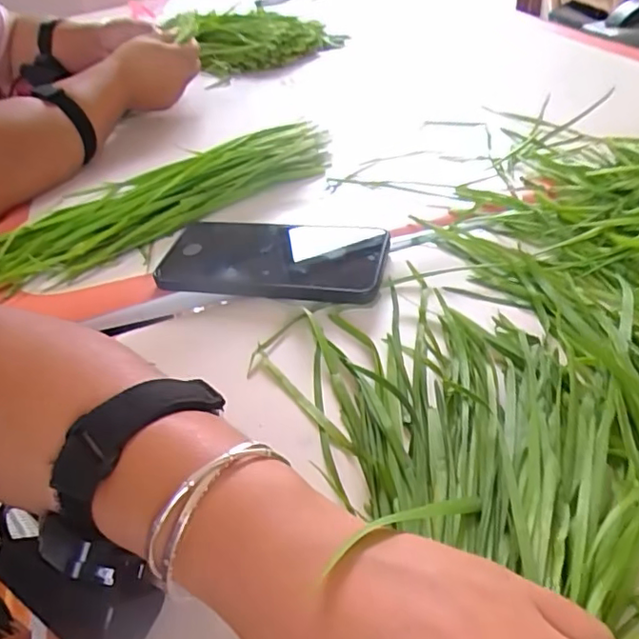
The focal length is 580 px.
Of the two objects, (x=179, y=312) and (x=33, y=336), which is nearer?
(x=33, y=336)

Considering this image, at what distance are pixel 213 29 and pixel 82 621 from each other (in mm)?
847

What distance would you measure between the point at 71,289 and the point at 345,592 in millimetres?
342

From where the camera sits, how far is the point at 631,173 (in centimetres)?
45.5

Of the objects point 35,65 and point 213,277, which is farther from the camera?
point 35,65

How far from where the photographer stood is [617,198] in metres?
0.44

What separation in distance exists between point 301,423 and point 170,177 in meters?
0.27

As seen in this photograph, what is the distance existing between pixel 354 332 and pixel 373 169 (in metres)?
0.23

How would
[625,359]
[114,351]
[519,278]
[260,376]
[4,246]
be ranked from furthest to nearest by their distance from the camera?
[4,246]
[519,278]
[260,376]
[625,359]
[114,351]

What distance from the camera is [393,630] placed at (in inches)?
6.35

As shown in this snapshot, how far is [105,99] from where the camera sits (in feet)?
2.06

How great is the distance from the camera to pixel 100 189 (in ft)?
1.70

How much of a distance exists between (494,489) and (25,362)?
0.724 feet

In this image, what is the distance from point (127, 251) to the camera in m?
0.46

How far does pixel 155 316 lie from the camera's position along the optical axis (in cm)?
41.0

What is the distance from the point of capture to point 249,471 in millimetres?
209

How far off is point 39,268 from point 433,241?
0.30 m

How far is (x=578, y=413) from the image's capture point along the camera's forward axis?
29.8 centimetres

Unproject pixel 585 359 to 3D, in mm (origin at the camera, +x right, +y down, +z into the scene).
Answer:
(147, 22, 324)

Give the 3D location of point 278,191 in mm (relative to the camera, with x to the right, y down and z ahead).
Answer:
(-37, -114, 516)

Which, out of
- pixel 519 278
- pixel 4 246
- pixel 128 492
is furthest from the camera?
pixel 4 246

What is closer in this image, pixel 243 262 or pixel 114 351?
pixel 114 351

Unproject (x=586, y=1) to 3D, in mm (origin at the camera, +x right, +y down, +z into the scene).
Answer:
(1004, -1199, 2215)
